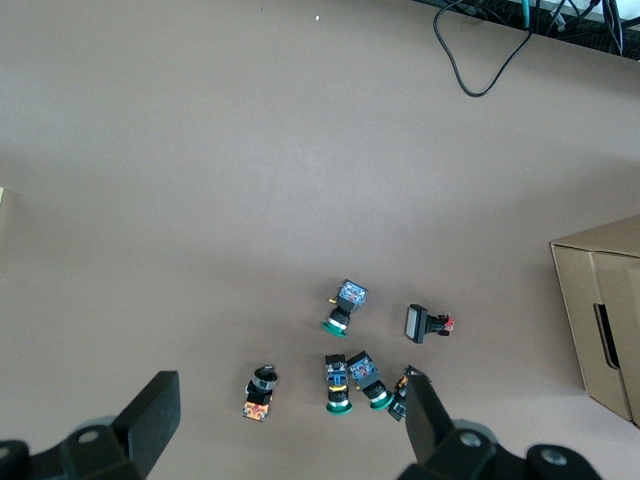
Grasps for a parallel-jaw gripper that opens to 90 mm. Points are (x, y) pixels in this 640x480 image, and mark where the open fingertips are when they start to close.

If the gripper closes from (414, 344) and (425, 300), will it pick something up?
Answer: Yes

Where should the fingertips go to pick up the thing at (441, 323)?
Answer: [[417, 346], [423, 296]]

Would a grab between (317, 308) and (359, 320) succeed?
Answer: Yes

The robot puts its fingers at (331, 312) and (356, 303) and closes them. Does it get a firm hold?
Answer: No

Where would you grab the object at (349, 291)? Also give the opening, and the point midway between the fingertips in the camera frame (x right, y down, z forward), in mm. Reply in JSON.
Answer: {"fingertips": [[326, 298], [361, 315]], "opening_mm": 56, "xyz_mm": [32, 95, 565]}

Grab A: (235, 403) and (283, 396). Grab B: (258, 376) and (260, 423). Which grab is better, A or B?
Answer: A

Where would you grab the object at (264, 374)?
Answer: [[240, 384], [278, 395]]

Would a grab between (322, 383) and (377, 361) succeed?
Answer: Yes

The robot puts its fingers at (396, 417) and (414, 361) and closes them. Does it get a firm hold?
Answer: No

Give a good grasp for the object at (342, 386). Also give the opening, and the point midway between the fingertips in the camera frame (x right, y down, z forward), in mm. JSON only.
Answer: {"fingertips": [[354, 408], [369, 351]], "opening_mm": 90, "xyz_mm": [58, 205, 572]}

